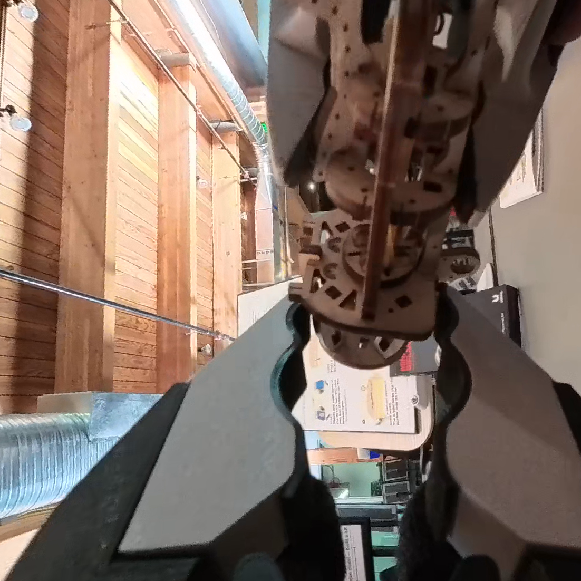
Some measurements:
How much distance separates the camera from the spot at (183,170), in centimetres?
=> 529.1 cm
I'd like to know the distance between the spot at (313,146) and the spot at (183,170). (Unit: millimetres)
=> 5445 mm
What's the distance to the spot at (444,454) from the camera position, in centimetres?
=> 6.8 cm
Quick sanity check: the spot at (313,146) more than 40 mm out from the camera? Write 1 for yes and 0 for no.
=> 1
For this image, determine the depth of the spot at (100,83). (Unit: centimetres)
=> 412.2 cm
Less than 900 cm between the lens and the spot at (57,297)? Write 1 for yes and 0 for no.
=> 1
